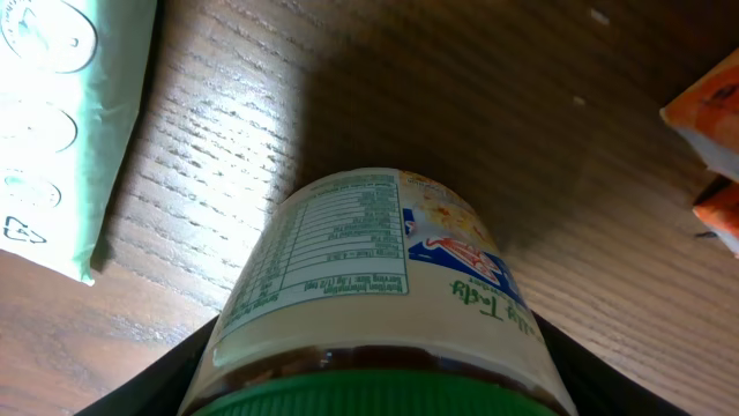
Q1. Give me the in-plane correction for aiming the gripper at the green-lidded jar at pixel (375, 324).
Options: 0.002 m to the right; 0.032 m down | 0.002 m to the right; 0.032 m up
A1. 0.002 m to the right; 0.032 m up

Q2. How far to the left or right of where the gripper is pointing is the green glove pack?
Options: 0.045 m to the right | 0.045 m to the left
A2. 0.045 m to the left

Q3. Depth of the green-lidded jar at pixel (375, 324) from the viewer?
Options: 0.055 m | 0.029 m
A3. 0.055 m

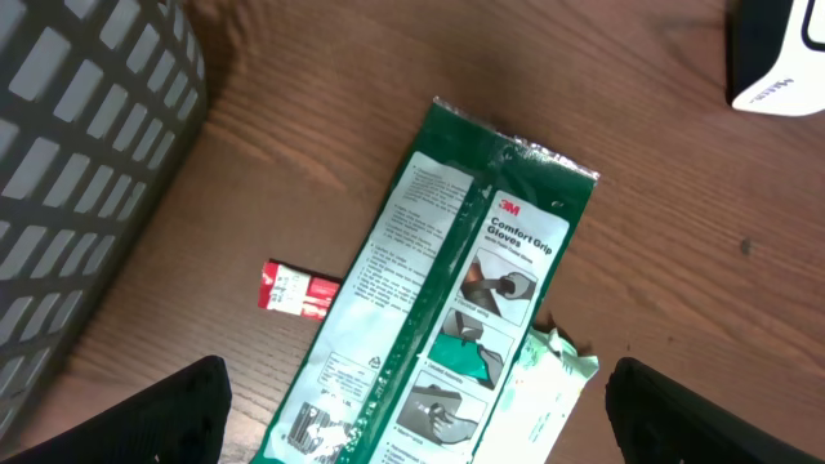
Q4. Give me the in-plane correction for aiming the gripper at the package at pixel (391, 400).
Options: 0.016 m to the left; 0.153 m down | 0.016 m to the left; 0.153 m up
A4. 0.016 m to the left; 0.153 m down

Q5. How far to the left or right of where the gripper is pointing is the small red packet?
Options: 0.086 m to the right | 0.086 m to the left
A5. 0.086 m to the left

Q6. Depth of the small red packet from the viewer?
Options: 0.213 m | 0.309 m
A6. 0.309 m

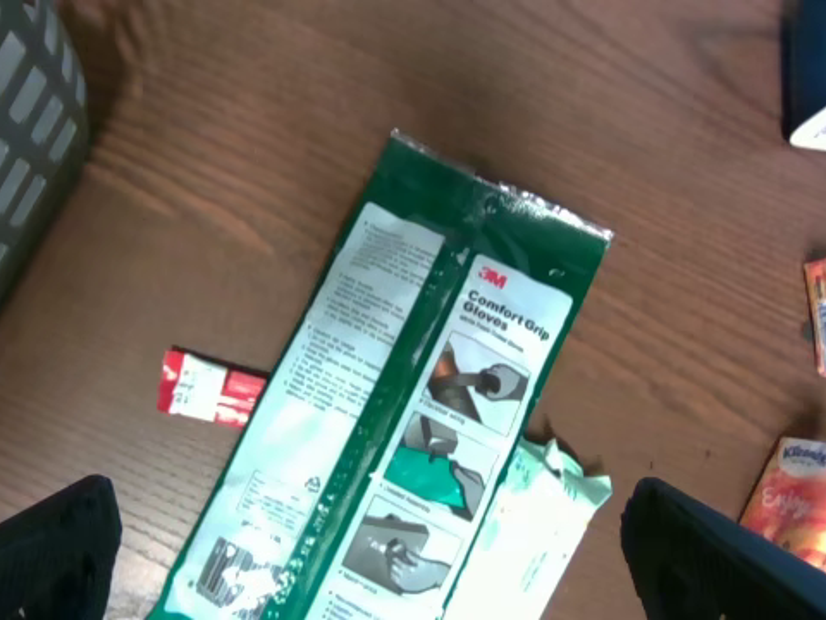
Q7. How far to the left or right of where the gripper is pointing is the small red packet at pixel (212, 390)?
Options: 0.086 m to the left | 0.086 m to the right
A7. 0.086 m to the left

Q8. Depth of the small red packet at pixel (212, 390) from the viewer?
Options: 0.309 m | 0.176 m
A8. 0.309 m

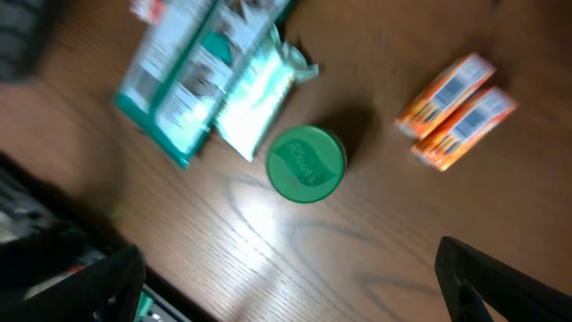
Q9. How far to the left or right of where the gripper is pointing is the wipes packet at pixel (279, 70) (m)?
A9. 0.006 m to the left

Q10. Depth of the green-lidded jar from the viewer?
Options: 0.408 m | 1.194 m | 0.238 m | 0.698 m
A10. 0.238 m

